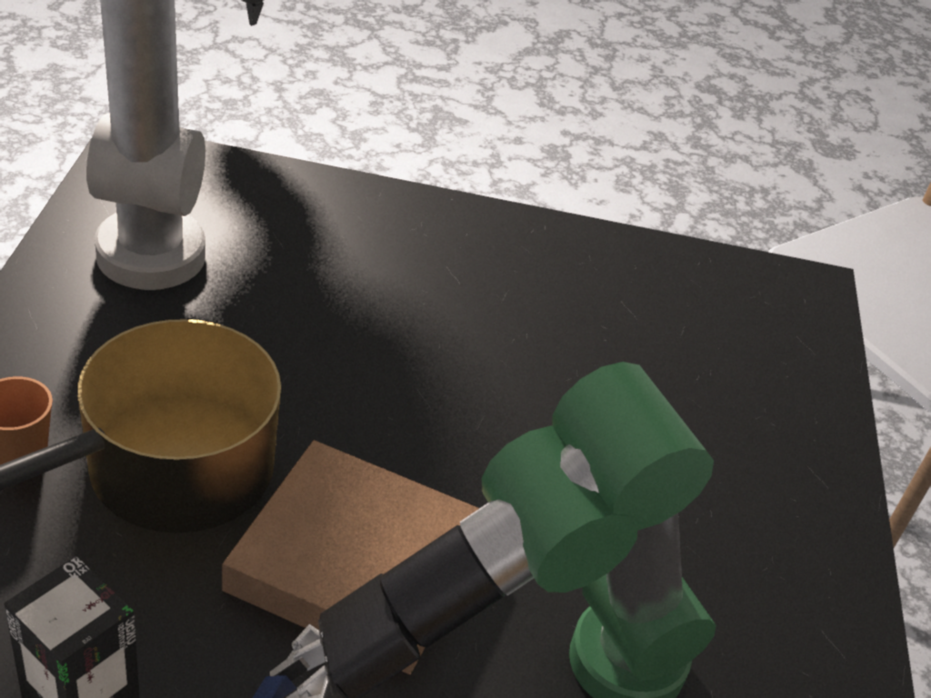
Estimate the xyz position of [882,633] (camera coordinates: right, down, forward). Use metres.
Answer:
(0.433, 0.295, 1.302)

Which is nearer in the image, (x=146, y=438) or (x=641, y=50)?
(x=146, y=438)

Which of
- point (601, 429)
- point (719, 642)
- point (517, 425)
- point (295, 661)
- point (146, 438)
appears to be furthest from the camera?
point (517, 425)

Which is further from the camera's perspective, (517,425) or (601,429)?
(517,425)

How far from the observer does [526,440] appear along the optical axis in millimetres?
969

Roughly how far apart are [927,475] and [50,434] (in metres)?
1.256

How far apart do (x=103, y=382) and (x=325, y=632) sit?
466mm

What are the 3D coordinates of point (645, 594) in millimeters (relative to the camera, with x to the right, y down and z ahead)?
(155, 212, 1079)

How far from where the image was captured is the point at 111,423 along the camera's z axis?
1.363 meters

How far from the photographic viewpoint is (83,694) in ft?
3.226

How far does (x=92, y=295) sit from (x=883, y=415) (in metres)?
1.596

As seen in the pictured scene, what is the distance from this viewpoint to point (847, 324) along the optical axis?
1.674 metres

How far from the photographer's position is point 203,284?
1557 millimetres

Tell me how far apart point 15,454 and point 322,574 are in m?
0.346

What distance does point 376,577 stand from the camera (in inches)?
39.70

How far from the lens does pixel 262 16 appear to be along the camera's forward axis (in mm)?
3272

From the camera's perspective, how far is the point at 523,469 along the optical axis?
0.955 m
